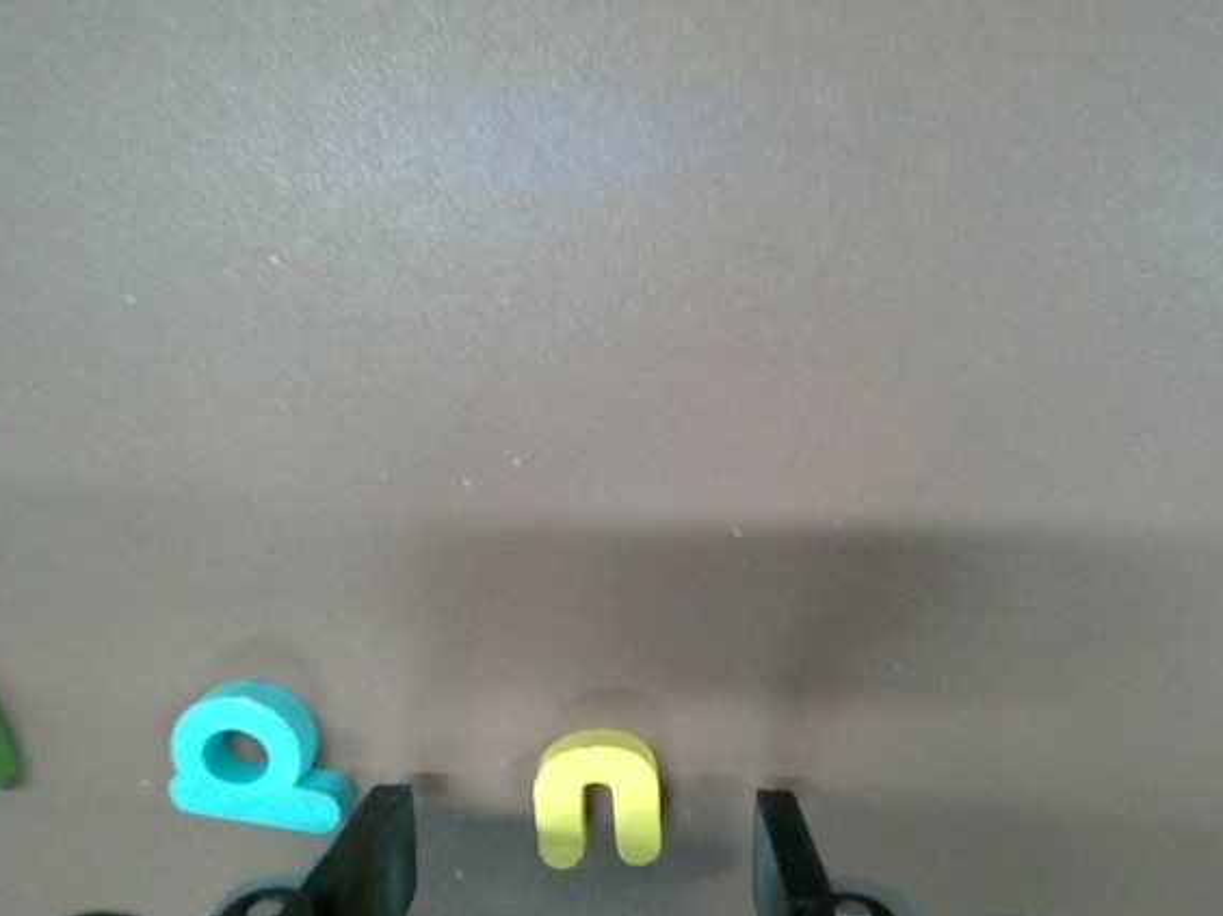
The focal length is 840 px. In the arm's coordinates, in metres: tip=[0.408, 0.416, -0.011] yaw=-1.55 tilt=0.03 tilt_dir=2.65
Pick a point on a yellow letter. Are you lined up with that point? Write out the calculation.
Yellow letter: at (611, 759)
Going straight down, the gripper lands at: (589, 828)
Error right in the image ≈ 0.005 m
Error up in the image ≈ 0.019 m
Image right, in the arm's axes = (cos(yaw), sin(yaw)) = (cos(-1.55), sin(-1.55)) = (0.021, -1.000)
Image up, in the arm's axes = (-sin(yaw), cos(yaw)) = (1.000, 0.021)
Move = error right × image right + error up × image up = 0.005 × (0.021, -1.000) + 0.019 × (1.000, 0.021) = (0.019, -0.005) m
Target = tip + move = (0.408, 0.416) + (0.019, -0.005) = (0.427, 0.411) m
Distance to move = √(0.019² + (-0.005)²) = 0.01965 m
Lined up (within 0.02 m)? 0.01965 < 0.02, so yes
